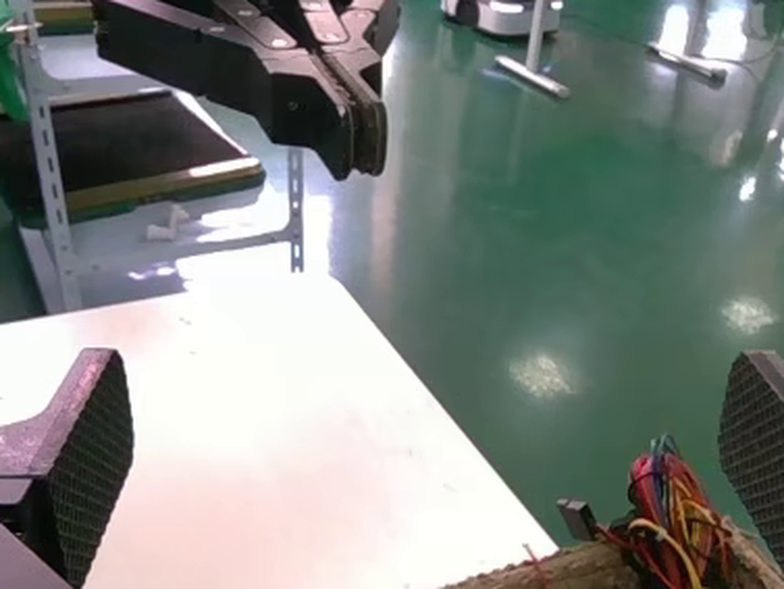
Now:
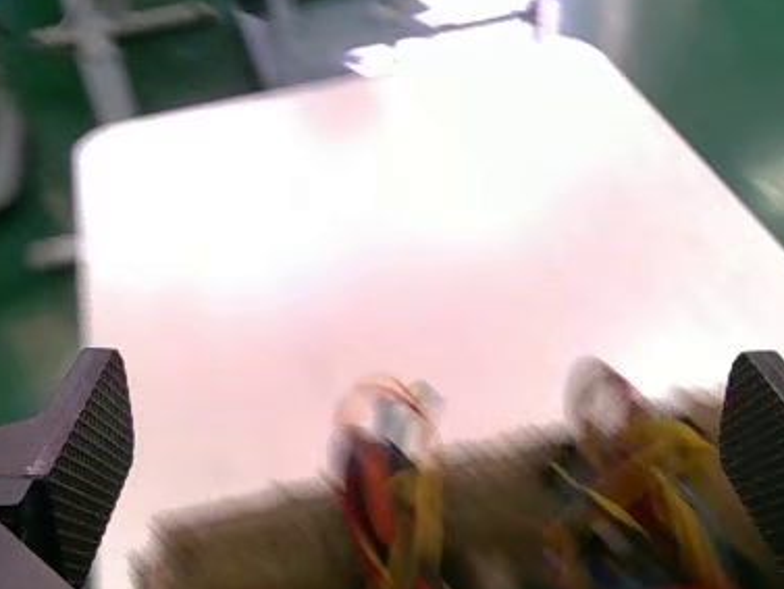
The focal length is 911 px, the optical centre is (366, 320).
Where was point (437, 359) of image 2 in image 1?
[186, 573]
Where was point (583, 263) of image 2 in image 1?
[321, 477]
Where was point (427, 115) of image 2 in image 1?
[187, 338]
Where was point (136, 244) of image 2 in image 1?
out of view
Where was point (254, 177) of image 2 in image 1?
[17, 397]
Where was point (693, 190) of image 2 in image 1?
[416, 410]
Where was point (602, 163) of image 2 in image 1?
[340, 385]
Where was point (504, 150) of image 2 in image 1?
[255, 373]
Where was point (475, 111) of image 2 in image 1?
[230, 335]
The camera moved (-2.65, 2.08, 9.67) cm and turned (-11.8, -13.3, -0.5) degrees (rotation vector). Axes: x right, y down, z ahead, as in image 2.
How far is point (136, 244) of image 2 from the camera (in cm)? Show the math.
In image 1: out of view, so can't triangulate
Depth ~ 92.5 cm
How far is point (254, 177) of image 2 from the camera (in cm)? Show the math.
In image 1: (17, 397)
Lens distortion: small
With the camera's turn undone = (17, 397) rotated by (11.8, 13.3, 0.5) degrees = (243, 207)
Shift in y = 207 - 177 = 30 px
Pixels from centre = 207 - 320 = -113 px
Depth = (focal length * move down - pixels from centre * move ahead) / shift = (911 * 2.08 - (-113) * 9.67) / 30 = (1894.88 - (-1092.71)) / 30 = 2987.59 / 30 = 99.6 cm
